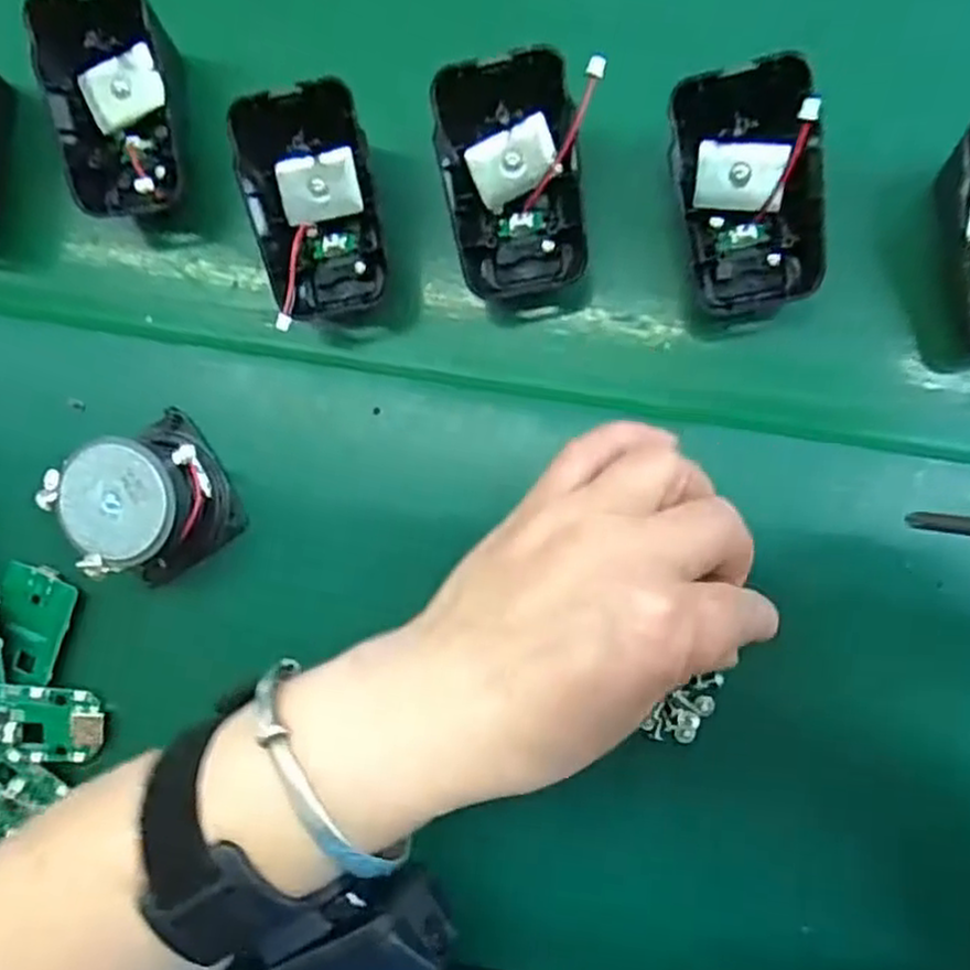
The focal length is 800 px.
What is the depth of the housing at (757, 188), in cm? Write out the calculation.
Opposite edges: (740, 67), (757, 320)
Real size ≈ 8.2 cm
Size in pixels = √((757 − 740)² + (320 − 67)²) = 254 px
Depth = focal length × real size / size in pixels = 800 × 8.2 / 254 = 25.8 cm
